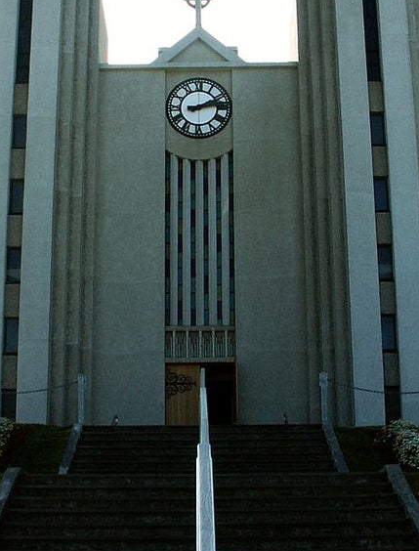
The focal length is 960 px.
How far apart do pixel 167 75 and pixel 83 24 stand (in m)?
2.64

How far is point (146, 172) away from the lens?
25.6 metres

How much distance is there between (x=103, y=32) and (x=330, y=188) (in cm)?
949

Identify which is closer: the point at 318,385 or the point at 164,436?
the point at 164,436

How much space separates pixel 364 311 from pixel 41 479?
11.8 meters

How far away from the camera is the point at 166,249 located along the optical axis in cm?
2518

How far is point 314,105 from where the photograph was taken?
24681mm

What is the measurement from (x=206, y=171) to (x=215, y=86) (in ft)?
8.16

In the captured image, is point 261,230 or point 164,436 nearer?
point 164,436

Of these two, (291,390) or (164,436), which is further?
(291,390)

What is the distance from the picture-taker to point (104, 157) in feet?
84.5

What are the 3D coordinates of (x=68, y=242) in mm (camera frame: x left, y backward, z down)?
(3484, -23828, -813)

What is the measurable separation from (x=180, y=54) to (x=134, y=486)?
17.4 metres

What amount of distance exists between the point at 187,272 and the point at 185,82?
5.41m

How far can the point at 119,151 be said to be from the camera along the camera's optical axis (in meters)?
25.8

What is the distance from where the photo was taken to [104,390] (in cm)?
2413

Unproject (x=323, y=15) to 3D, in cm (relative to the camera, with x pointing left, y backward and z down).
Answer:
(-300, -2518, -684)

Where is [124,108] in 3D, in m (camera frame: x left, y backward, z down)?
(2.31, -26.10, -4.53)

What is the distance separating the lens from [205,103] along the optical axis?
86.1 feet

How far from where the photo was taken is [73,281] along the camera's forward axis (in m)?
23.7

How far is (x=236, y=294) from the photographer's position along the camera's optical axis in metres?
24.8
